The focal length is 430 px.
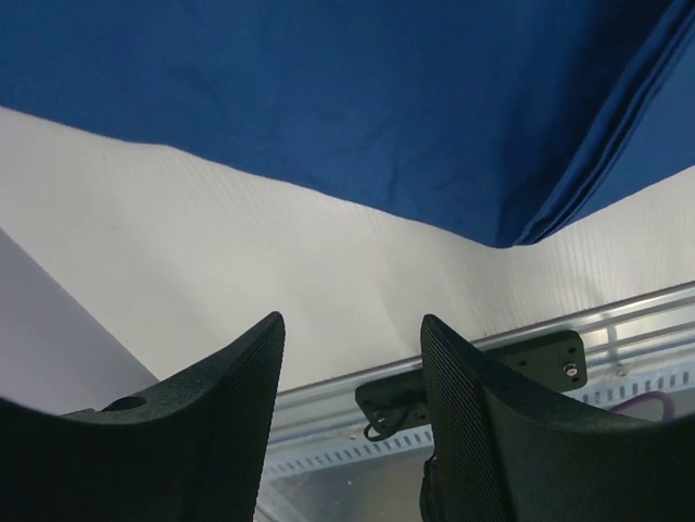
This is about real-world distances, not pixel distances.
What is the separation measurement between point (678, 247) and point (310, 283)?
0.27 meters

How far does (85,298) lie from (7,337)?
0.06 metres

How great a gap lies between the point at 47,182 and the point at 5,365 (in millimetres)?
145

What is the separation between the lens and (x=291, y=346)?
1.178ft

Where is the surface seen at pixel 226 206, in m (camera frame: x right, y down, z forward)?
(-0.085, -0.038, 0.280)

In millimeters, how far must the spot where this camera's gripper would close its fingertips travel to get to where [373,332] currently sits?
205

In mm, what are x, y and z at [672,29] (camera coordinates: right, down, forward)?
(152, -112, 201)

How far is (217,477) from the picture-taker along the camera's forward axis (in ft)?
0.26

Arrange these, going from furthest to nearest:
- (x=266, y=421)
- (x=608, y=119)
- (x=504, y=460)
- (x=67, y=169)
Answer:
(x=67, y=169) → (x=608, y=119) → (x=266, y=421) → (x=504, y=460)

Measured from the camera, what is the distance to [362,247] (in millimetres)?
300

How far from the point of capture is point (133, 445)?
49 mm

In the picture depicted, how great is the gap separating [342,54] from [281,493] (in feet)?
1.59

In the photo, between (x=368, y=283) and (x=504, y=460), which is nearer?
(x=504, y=460)

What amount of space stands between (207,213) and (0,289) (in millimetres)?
180

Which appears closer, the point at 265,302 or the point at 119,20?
the point at 119,20

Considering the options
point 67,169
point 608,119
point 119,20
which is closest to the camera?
point 119,20

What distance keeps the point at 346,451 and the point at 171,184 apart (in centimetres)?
32.8

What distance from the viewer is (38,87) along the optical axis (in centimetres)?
23.0

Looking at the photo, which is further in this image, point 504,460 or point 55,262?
point 55,262

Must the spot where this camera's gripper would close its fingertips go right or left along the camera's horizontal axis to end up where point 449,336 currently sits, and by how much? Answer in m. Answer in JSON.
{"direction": "right", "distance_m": 0.027}

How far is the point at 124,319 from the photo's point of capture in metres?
0.34

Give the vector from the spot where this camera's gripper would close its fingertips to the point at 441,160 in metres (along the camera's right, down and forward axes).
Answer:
(0.053, -0.083, 0.107)

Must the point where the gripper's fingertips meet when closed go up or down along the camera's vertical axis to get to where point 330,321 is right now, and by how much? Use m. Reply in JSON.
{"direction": "down", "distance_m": 0.026}

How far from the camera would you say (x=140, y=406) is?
6.9 cm

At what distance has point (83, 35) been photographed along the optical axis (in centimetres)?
21.5

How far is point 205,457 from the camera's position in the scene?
0.07m

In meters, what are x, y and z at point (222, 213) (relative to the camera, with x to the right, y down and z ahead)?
(-0.089, -0.034, 0.283)
